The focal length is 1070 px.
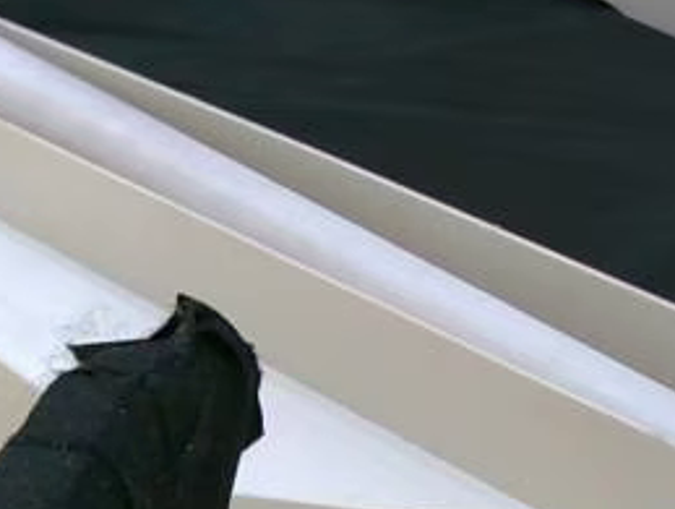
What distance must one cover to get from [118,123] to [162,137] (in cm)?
1.4

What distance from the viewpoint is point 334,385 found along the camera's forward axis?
0.257m

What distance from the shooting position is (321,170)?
30.2cm

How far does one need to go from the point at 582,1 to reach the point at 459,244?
1.342 ft

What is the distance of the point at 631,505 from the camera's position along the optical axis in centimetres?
21.8

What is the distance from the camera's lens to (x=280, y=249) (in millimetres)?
275

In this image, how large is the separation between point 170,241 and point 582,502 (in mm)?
124

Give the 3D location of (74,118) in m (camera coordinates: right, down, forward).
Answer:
(-0.073, -0.038, 0.316)

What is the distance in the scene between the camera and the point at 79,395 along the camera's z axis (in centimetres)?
8.2

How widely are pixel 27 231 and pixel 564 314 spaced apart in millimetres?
152

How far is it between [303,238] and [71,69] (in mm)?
112

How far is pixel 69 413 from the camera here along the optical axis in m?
0.080

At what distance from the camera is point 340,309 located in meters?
0.256

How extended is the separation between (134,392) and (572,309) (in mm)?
201

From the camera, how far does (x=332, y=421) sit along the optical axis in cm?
25.3

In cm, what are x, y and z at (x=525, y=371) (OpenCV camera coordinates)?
(4.3, 2.7, 23.6)

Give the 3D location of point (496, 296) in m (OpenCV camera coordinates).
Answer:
(0.042, 0.011, 0.274)

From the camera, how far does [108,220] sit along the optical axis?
11.61 inches
